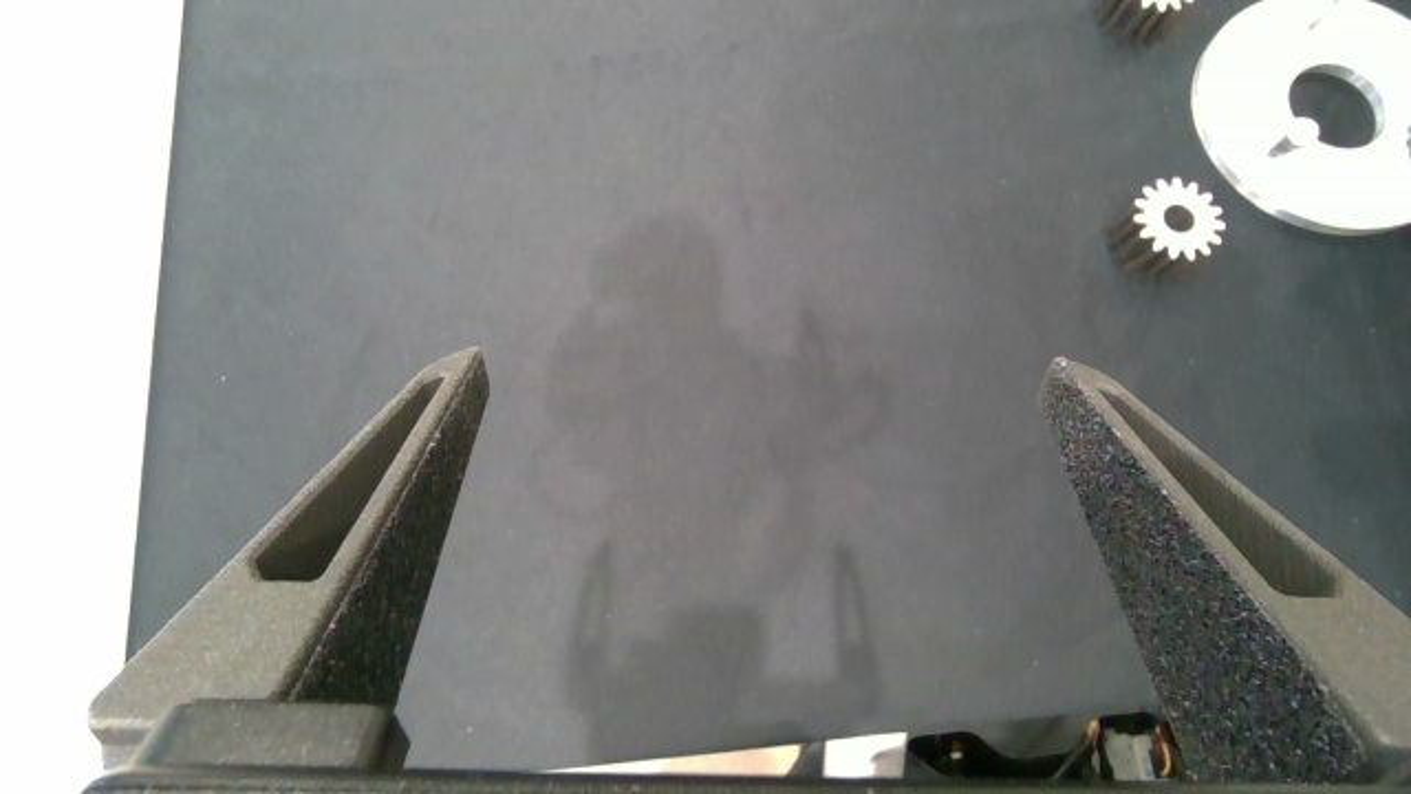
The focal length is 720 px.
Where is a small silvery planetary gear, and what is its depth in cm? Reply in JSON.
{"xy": [1169, 232], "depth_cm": 33.2}
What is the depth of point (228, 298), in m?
0.349
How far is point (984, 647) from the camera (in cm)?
31.3
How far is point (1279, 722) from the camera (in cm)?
7.2
